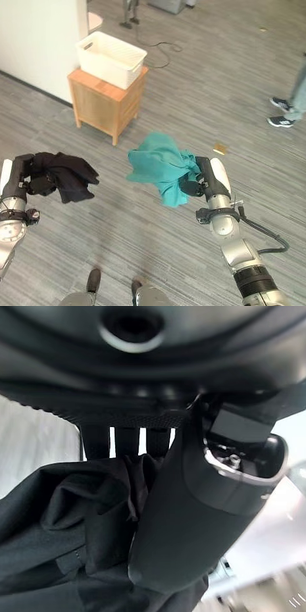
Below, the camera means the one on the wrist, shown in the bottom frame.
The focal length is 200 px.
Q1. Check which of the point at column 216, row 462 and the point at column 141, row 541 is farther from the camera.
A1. The point at column 141, row 541, by depth.

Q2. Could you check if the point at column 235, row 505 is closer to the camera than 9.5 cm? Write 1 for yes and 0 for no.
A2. 1

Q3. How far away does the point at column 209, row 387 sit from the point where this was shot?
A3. About 5 cm from the camera.

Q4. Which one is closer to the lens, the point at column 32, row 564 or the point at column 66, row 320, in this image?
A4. The point at column 66, row 320 is nearer the lens.

